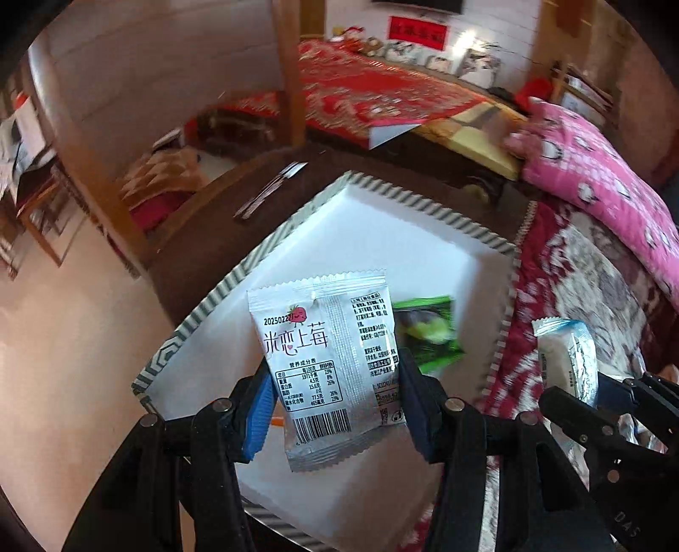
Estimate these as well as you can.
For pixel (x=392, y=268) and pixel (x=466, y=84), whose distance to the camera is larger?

Pixel (x=466, y=84).

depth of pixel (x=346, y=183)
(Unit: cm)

~30.8cm.

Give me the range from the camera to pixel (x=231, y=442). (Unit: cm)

~6.5cm.

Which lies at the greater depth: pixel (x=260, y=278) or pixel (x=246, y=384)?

Pixel (x=260, y=278).

